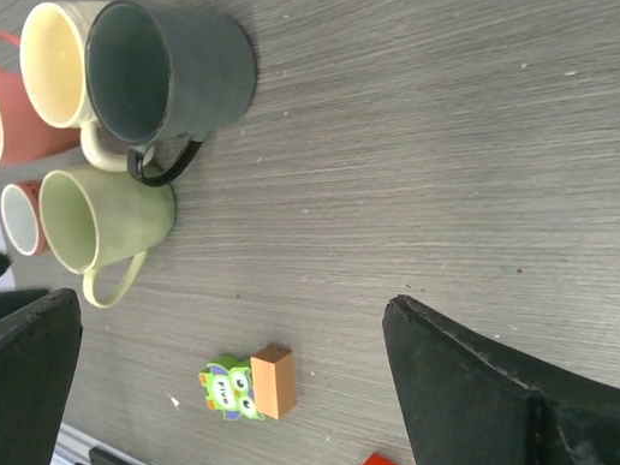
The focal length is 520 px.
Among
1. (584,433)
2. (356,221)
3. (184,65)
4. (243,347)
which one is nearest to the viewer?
(584,433)

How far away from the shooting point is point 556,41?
0.271m

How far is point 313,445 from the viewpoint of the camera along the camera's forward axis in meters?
0.431

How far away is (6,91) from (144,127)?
15.5 centimetres

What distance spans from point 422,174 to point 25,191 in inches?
13.39

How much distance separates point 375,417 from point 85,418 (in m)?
0.455

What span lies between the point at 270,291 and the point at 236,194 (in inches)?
3.25

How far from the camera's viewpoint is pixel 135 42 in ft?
1.127

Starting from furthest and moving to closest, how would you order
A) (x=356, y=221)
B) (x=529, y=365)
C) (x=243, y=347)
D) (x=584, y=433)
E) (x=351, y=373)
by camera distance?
(x=243, y=347), (x=351, y=373), (x=356, y=221), (x=529, y=365), (x=584, y=433)

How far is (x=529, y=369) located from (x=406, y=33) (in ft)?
0.837

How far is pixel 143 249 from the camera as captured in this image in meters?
0.443

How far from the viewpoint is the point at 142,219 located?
0.417 meters

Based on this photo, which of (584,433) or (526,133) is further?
(526,133)

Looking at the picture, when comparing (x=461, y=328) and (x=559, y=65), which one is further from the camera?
(x=559, y=65)

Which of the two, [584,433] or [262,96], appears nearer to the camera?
[584,433]

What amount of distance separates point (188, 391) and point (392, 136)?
0.334 metres

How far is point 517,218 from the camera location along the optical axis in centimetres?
30.1

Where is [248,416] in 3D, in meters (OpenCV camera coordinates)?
(-0.054, 0.159, 0.442)

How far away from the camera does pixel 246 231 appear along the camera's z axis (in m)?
0.414

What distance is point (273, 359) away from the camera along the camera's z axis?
406 millimetres

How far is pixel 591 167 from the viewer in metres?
0.276

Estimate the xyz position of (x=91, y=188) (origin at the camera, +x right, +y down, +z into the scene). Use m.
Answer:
(-0.169, -0.035, 0.385)

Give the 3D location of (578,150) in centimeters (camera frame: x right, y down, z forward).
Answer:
(13.2, -4.0, 27.7)
